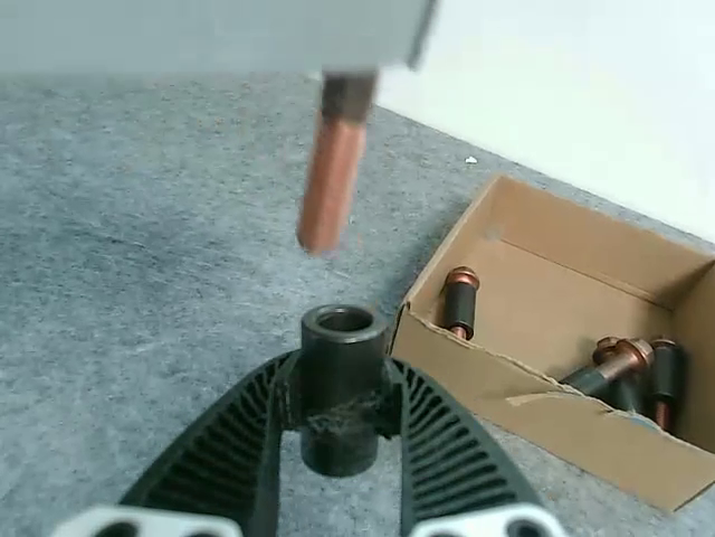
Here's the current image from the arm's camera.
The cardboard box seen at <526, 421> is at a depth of 0.246 m.
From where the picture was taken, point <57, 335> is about 0.260 m away.
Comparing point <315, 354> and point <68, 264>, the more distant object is point <68, 264>.
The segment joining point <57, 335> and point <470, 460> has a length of 0.249 m.
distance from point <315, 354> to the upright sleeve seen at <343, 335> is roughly 0.008 m
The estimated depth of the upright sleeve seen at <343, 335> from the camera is 0.098 m.
